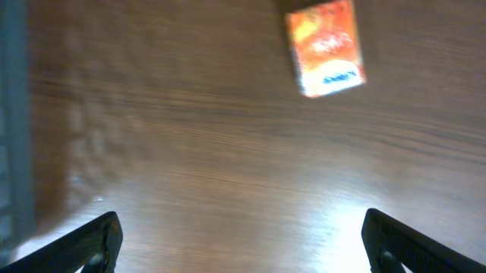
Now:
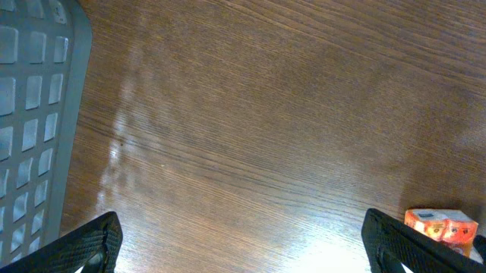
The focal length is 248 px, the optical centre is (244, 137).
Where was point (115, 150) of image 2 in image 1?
[74, 112]
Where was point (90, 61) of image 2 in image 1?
[24, 14]
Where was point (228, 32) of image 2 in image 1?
out of view
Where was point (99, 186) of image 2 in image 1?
[66, 156]
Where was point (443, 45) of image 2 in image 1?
out of view
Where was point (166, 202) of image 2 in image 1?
[141, 157]
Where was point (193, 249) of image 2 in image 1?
[180, 203]
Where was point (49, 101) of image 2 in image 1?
out of view
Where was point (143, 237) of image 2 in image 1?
[126, 202]
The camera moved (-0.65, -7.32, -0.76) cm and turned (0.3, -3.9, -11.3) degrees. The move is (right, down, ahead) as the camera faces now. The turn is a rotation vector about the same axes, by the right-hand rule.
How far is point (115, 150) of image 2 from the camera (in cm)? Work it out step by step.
Match in image 1: (74, 112)
Lens distortion: small
With the camera's turn undone = (74, 112) rotated by (-0.3, 3.9, 11.3) degrees = (105, 84)
Disparity in y = 84 - 150 = -66 px
Pixels from centre = 84 - 137 = -53 px
Depth = (focal length · move down - pixels from centre · move ahead) / disparity = (248 · (-7.32) - (-53) · (-0.76)) / (-66) = (-1815.36 - 40.28) / (-66) = -1855.64 / (-66) = 28.1 cm
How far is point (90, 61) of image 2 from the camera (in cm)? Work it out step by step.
Match in image 1: (24, 14)
Lens distortion: small
With the camera's turn undone = (24, 14) rotated by (-0.3, 3.9, 11.3) degrees = (79, -15)
Disparity in y = -15 - 61 = -76 px
Pixels from centre = -15 - 137 = -152 px
Depth = (focal length · move down - pixels from centre · move ahead) / disparity = (248 · (-7.32) - (-152) · (-0.76)) / (-76) = (-1815.36 - 115.52) / (-76) = -1930.88 / (-76) = 25.4 cm
